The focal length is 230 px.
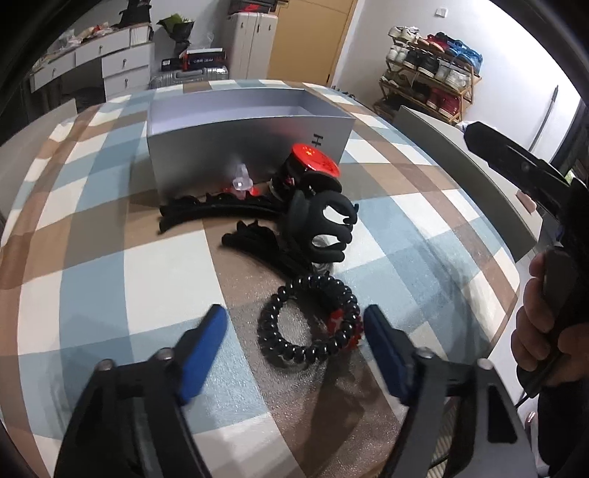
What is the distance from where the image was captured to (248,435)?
0.276 feet

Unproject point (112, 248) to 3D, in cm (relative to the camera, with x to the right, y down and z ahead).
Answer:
(-13.3, -0.2, 12.5)

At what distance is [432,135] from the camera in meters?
0.366

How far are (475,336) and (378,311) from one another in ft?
0.451

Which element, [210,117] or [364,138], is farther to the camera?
[364,138]

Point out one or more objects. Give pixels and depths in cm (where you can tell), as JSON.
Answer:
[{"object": "checked cloth", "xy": [110, 279], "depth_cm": 11.3}, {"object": "black coil bracelet", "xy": [307, 323]}]

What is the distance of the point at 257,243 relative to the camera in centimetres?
14.5

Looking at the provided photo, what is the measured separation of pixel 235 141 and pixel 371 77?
86.78 inches

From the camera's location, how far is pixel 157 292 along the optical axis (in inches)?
4.65

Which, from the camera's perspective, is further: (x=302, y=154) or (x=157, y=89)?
(x=157, y=89)

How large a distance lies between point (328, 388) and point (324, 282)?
0.200 ft

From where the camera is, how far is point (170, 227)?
147mm

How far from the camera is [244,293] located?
0.132 m

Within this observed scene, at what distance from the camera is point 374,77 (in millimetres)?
1519

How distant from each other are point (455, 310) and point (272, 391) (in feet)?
0.532

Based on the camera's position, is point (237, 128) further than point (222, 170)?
No

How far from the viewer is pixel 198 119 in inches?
7.61

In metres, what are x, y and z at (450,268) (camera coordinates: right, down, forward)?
(0.153, 0.017, 0.185)
